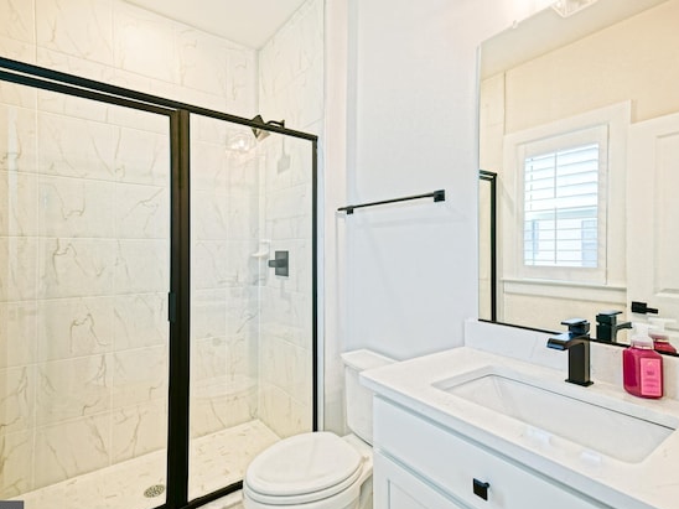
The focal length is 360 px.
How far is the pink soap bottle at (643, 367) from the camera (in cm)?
81.8
